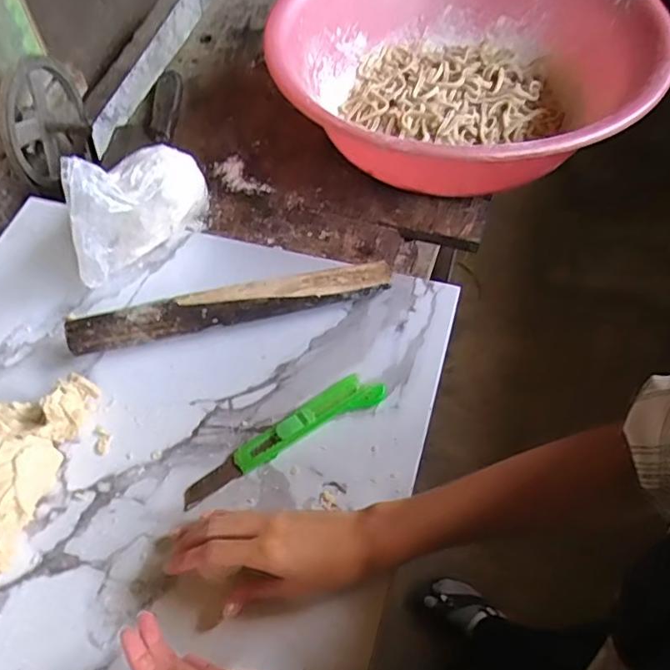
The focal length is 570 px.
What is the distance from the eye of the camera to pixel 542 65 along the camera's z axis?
0.754 meters

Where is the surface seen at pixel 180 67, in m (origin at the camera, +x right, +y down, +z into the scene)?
(-0.212, -0.363, 0.794)

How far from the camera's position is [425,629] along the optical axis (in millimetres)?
1116

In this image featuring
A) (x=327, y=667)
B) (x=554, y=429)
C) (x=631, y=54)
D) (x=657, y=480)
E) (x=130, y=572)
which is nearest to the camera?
(x=657, y=480)

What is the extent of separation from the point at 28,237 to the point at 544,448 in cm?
56.8

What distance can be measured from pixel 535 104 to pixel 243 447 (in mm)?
533

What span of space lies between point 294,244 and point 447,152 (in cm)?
19.0

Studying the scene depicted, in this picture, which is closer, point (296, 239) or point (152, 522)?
point (152, 522)

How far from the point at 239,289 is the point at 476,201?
0.925ft

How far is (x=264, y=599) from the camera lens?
0.399 meters

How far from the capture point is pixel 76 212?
0.513 meters

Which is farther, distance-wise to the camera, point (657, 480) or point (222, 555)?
point (222, 555)

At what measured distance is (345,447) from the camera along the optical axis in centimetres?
47.7

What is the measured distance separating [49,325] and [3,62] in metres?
0.651

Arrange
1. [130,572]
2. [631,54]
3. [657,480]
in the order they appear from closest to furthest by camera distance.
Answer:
[657,480], [130,572], [631,54]

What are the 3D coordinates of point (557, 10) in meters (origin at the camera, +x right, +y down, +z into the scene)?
(0.269, -0.391, 0.718)

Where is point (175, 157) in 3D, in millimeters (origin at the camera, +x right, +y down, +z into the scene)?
(-162, -179, 585)

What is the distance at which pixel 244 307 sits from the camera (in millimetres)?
526

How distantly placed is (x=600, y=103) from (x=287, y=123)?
1.295 ft

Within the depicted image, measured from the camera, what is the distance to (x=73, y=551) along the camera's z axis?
0.441m

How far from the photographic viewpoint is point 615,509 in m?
0.378

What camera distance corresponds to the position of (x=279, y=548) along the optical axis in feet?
1.273

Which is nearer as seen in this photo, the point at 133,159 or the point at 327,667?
the point at 327,667
